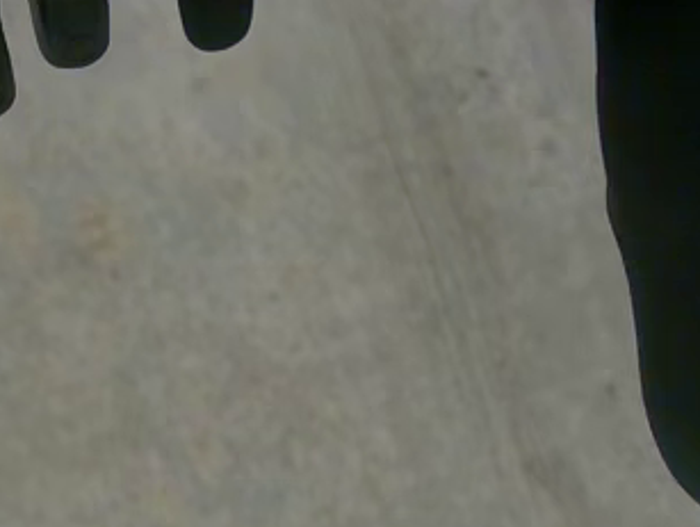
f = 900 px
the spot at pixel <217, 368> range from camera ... 0.695 meters
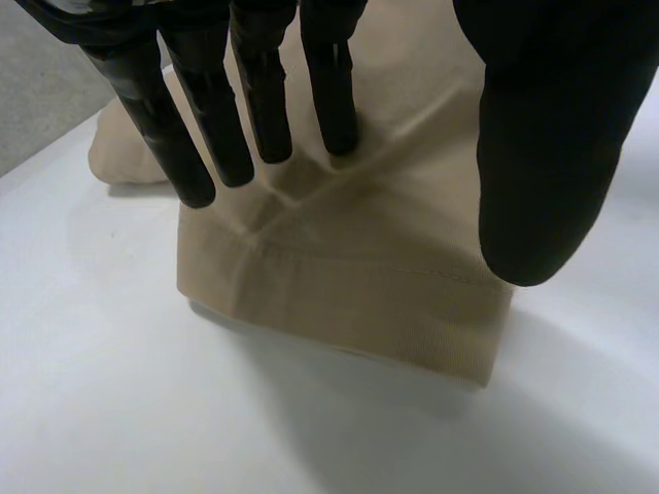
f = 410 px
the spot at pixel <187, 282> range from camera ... 0.197 meters
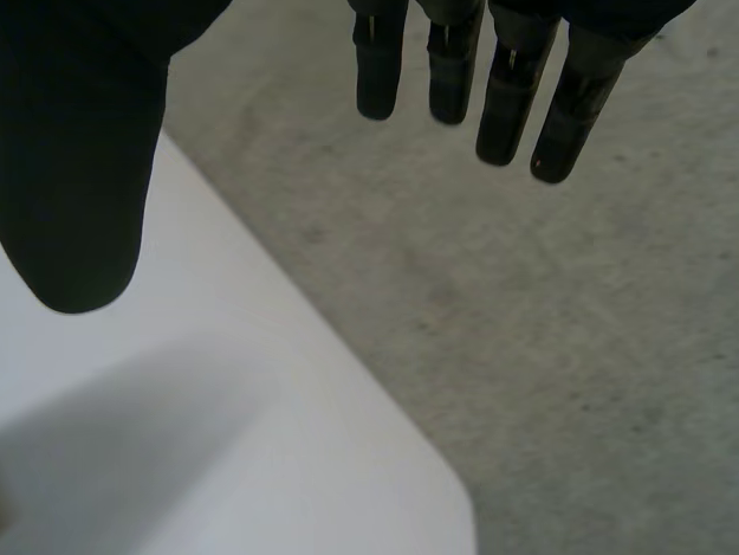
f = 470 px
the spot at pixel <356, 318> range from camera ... 0.690 meters
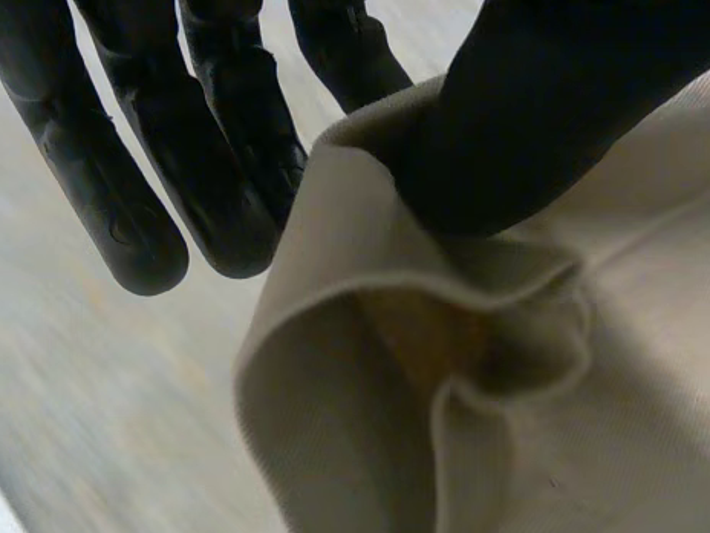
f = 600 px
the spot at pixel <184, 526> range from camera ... 0.696 meters
